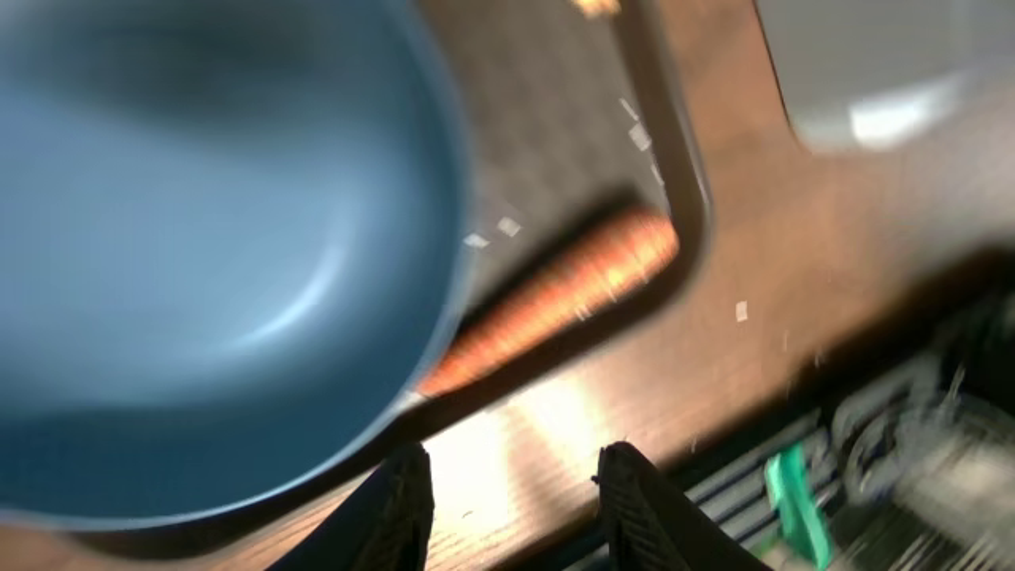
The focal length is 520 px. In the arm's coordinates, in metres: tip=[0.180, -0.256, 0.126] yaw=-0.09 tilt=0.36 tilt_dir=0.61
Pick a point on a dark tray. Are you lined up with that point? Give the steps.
Dark tray: at (547, 65)
Spot straight below the gripper: (436, 325)
Offset right in the image ≈ 0.054 m
Offset up in the image ≈ 0.095 m
Image right, in the arm's axes = (cos(yaw), sin(yaw)) = (cos(-0.09), sin(-0.09)) = (0.996, -0.090)
Image up, in the arm's axes = (-sin(yaw), cos(yaw)) = (0.090, 0.996)
Move = offset right × image right + offset up × image up = 0.054 × (0.996, -0.090) + 0.095 × (0.090, 0.996) = (0.062, 0.090) m
Goal = tip + move = (0.180, -0.256) + (0.062, 0.090) = (0.242, -0.166) m
Length of the move = √(0.062² + 0.090²) = 0.109 m
Lined up (within 0.02 m)? 0.109 ≥ 0.02, so no
